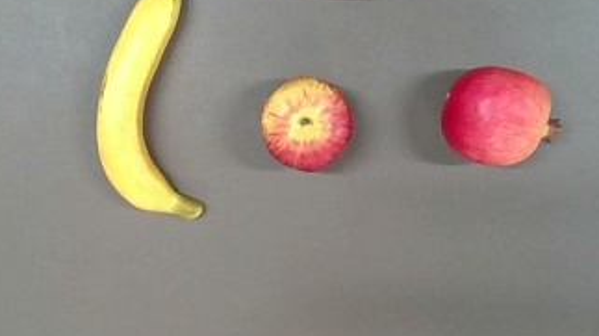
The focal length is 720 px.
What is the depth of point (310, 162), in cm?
54.8
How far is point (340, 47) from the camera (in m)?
0.587
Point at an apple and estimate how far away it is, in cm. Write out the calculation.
Location: (308, 123)
Endpoints: (265, 103), (347, 144)
Apparent span = sqrt((347 - 265)**2 + (144 - 103)**2) = 92 px
Real span ~ 6.9 cm
Distance = focal length * real span / apparent span = 720 * 6.9 / 92 = 54.0 cm
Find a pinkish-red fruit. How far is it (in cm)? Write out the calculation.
Location: (497, 119)
Endpoints: (495, 163), (507, 70)
Apparent span = sqrt((507 - 495)**2 + (163 - 70)**2) = 94 px
Real span ~ 6.9 cm
Distance = focal length * real span / apparent span = 720 * 6.9 / 94 = 52.9 cm
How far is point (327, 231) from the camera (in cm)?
62.2
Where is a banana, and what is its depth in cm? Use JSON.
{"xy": [136, 58], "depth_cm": 56.8}
